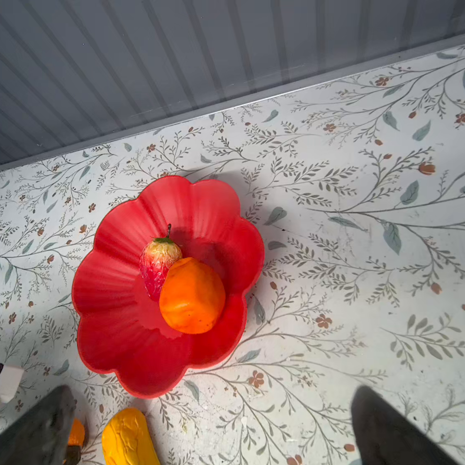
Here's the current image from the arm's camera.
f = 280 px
A puck slides from the red flower-shaped fruit bowl seen at (129, 344) horizontally toward the right border of the image. Will it go over the image's central vertical line?
yes

Of the right or left border of the picture, which does the red flower-shaped fruit bowl seen at (129, 344) sit away from?
right

